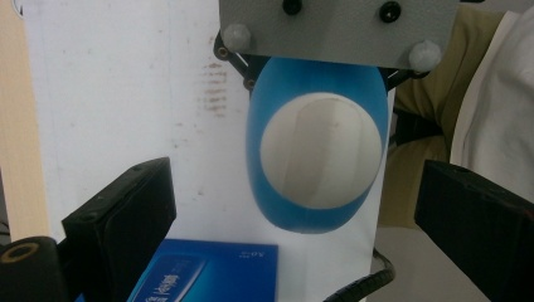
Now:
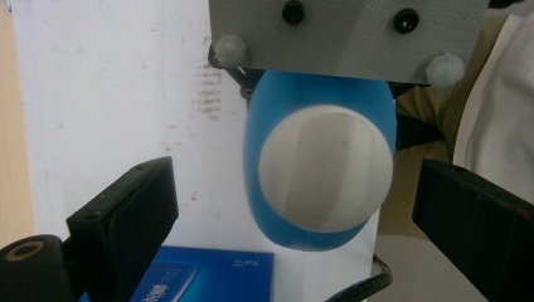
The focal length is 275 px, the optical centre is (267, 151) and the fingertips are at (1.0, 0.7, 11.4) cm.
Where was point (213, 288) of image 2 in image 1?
[221, 278]
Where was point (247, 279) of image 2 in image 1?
[253, 271]
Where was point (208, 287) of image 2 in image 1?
[216, 277]
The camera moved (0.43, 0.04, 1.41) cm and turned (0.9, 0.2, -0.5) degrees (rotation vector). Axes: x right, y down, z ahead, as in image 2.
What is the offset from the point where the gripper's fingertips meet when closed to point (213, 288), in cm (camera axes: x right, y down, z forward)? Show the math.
Same point in image 1: (221, 278)
Lens distortion: small
Corrected for the turn = (221, 278) rotated by (-0.9, -0.2, 0.5) degrees = (219, 283)
Shift in x = 219 - 213 = 6 px, too small to triangulate
Depth ≈ 31.5 cm
Right of the camera ≈ -6.2 cm
Down from the camera ≈ 15.9 cm
From the fingertips = (right, down, depth) - fingertips = (-6.2, 15.9, 31.5) - (1.0, 0.7, 11.4) = (-7.2, 15.2, 20.1) cm
Between the fingers? no
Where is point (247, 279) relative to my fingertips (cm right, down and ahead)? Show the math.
Same point in image 1: (253, 271)
Lens distortion: small
Corrected for the turn = (253, 271) rotated by (-0.9, -0.2, 0.5) degrees = (251, 276)
Shift in x = 251 - 247 = 4 px, too small to triangulate
Depth ≈ 33.2 cm
Right of the camera ≈ -2.4 cm
Down from the camera ≈ 15.7 cm
From the fingertips = (right, down, depth) - fingertips = (-2.4, 15.7, 33.2) - (1.0, 0.7, 11.4) = (-3.4, 15.0, 21.8) cm
Between the fingers? no
